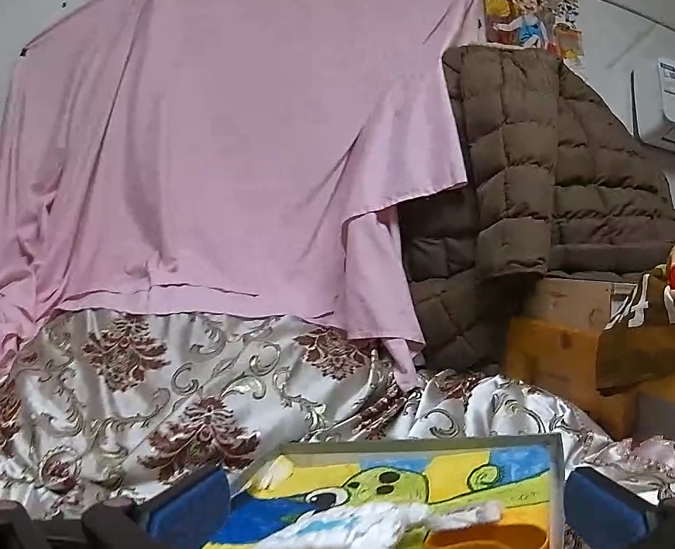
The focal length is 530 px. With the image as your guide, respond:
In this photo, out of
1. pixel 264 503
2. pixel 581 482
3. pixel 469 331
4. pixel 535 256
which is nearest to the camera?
pixel 581 482

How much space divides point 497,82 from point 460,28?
504 millimetres

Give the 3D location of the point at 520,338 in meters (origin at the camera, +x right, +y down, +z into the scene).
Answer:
(0.300, 0.102, 0.820)

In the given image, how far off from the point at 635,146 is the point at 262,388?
0.877 m

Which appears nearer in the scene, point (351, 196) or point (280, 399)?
point (280, 399)

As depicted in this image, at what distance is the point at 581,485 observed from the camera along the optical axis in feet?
0.340

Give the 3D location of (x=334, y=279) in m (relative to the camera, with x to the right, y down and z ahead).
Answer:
(-0.007, 0.011, 1.163)

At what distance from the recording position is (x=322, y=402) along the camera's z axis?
2.525 ft

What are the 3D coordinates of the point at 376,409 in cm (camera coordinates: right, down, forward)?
(6.0, 20.9, 79.6)

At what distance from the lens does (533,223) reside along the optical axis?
0.769 meters

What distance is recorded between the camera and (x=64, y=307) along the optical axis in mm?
928

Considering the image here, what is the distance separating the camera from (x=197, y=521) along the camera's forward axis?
0.343 feet

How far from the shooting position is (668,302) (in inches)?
19.44

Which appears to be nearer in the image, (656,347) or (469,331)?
(656,347)

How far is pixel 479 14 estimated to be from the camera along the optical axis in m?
1.355

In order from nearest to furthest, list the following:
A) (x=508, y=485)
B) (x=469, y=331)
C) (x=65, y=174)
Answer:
1. (x=508, y=485)
2. (x=469, y=331)
3. (x=65, y=174)

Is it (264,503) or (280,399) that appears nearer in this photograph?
(264,503)

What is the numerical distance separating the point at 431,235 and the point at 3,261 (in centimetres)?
100.9

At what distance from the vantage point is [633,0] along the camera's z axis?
1.513 metres

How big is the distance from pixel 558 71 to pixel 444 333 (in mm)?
580

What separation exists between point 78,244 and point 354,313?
682 millimetres

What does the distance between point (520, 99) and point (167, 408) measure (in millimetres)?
781

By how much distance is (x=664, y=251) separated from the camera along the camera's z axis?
2.495ft
